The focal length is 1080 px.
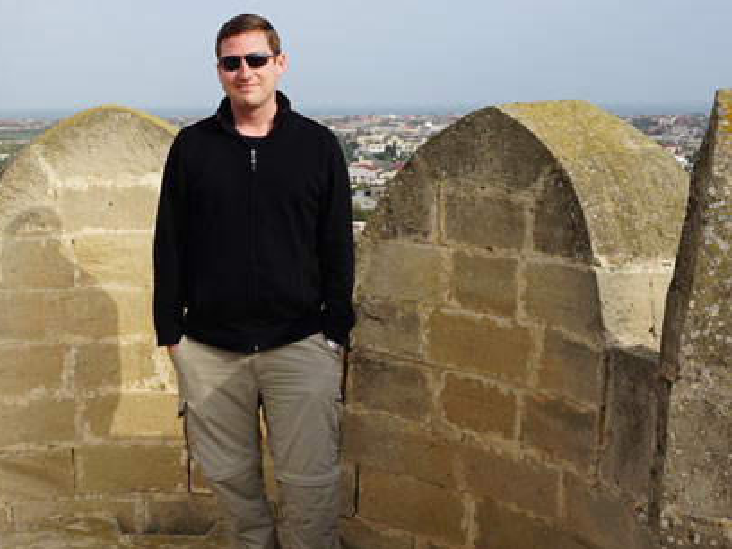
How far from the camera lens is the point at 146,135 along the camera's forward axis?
15.2ft

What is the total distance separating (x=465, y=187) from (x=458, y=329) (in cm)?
56

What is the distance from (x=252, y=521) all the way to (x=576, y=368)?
49.1 inches

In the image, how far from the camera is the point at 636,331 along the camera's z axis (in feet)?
12.4

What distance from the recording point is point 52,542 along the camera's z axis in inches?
178

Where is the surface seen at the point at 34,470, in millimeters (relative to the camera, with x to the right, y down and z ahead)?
(-1475, 879, 4703)

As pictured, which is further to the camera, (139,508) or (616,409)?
(139,508)

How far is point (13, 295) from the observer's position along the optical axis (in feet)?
14.8

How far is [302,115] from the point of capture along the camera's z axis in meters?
3.56

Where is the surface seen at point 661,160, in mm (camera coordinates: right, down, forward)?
(1057, -412, 4039)

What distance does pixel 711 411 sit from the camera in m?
2.30

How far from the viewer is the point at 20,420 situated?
4.64 meters

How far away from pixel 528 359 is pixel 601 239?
0.56 metres

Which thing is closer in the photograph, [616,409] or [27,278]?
[616,409]

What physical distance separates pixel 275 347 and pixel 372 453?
1211 mm

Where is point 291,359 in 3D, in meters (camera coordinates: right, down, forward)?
(-0.24, 0.28, 3.54)

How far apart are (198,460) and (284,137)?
1.14m

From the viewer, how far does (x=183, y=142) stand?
3511mm

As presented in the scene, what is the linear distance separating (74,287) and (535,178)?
2048 millimetres

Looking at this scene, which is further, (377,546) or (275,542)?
(377,546)

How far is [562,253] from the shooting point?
3.88 meters
